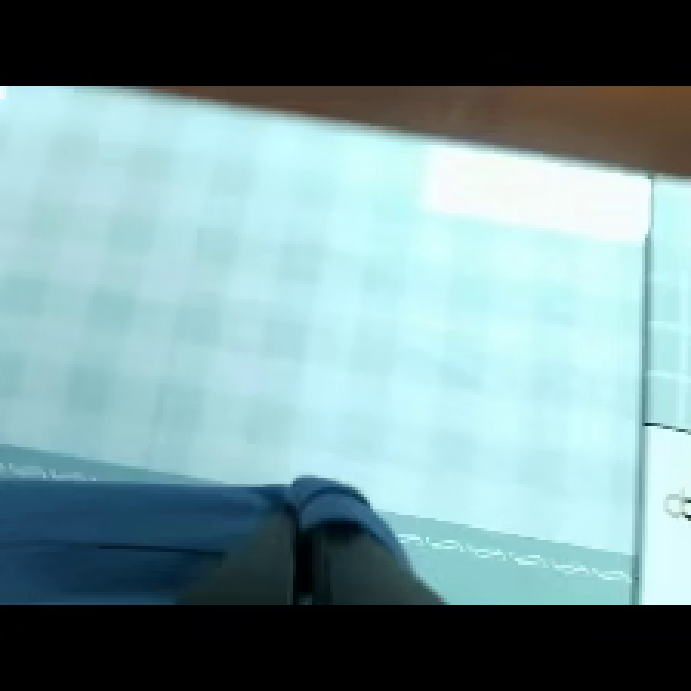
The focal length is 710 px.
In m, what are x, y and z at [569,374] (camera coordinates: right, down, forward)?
(0.239, -0.009, 0.629)

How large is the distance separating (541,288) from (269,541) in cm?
55.2

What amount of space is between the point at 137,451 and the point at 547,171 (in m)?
0.470

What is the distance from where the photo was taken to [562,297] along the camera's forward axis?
650mm

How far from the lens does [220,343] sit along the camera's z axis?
24.28 inches

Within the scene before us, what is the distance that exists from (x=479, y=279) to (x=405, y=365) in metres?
0.112

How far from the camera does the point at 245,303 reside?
2.063ft

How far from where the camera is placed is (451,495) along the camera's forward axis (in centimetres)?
59.3

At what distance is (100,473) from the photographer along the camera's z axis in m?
0.579

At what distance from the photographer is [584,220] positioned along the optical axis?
67.4cm

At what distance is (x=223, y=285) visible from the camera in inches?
24.91

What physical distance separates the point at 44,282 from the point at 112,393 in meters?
0.121

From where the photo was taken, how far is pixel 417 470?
59.7cm

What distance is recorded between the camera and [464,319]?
0.638 metres

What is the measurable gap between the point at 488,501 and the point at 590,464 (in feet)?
0.317

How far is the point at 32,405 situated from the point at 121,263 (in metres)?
0.147

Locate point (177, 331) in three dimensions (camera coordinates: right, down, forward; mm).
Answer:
(-107, -47, 618)

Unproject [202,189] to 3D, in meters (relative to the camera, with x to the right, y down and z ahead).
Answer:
(-0.092, -0.182, 0.661)
